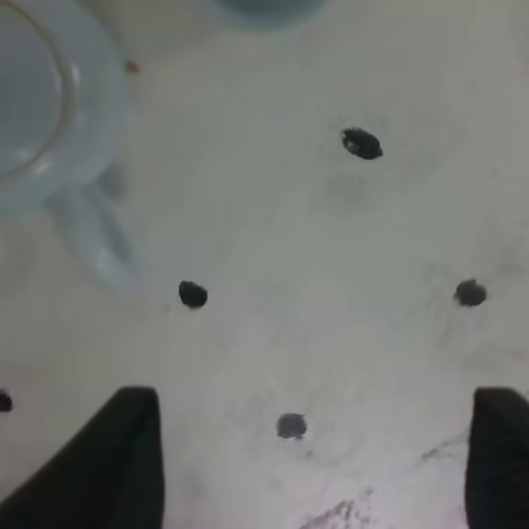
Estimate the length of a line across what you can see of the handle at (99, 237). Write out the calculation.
Real span ≈ 1.9 cm
Edge pixels: (73, 251), (120, 227)
Apparent span = sqrt((120 - 73)^2 + (251 - 227)^2) = 53 px
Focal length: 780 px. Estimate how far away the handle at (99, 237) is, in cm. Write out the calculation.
Distance from the camera = focal length * real span / apparent span = 780 * 1.9 / 53 = 28.0 cm
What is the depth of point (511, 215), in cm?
29.2
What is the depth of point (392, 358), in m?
0.293
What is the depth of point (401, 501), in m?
0.299
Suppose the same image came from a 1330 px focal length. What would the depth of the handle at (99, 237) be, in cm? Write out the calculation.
Distance from the camera = focal length * real span / apparent span = 1330 * 1.9 / 53 = 47.7 cm
